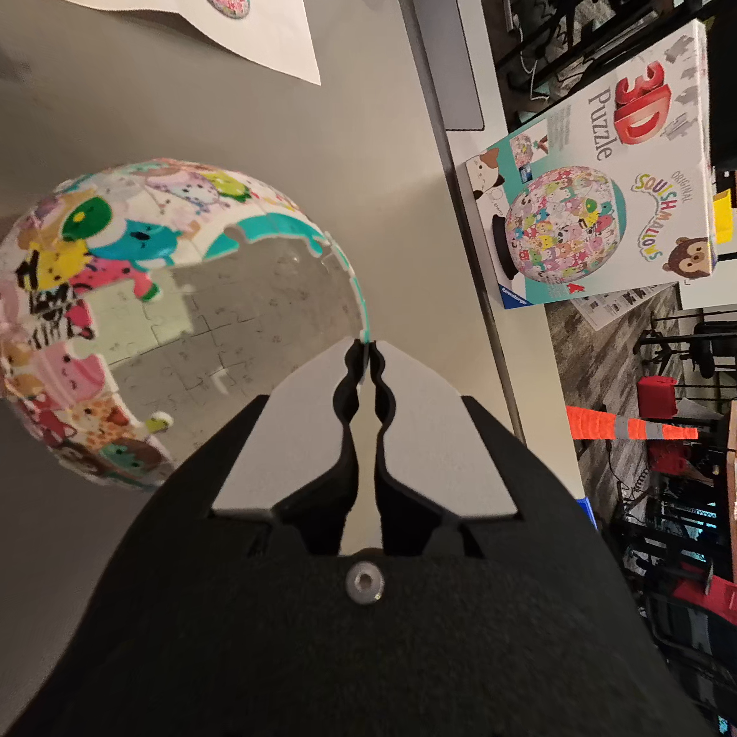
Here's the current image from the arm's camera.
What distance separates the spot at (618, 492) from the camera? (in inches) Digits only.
115.8
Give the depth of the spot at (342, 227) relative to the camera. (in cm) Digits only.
26.2
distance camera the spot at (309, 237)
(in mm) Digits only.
105
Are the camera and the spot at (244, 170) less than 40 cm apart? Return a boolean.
True
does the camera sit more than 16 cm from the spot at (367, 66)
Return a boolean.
True
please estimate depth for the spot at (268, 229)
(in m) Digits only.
0.094
